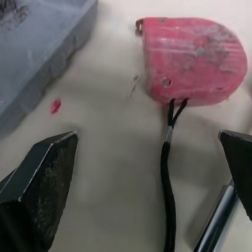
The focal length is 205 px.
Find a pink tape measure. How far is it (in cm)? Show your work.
Location: (193, 60)
Opposite edges: (145, 62), (246, 62)
Size in the image = 246 - 145 = 101 px
Real size ≈ 6.1 cm
Depth = focal length · real size / size in the image = 205 · 6.1 / 101 = 12.4 cm
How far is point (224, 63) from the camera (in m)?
0.12
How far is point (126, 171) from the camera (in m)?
0.11
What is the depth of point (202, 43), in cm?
12.8
